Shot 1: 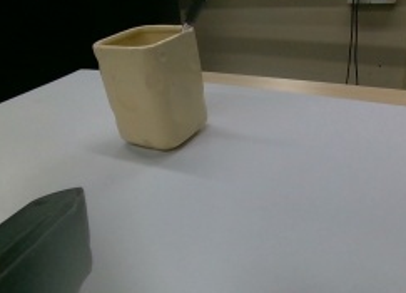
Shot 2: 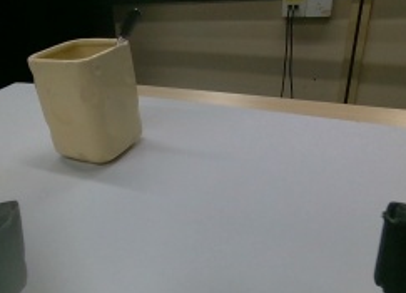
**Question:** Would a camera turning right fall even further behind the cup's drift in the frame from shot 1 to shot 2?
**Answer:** Yes

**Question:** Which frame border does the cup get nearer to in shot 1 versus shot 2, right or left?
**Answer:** Right

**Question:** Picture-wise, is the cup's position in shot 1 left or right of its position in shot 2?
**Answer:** Right

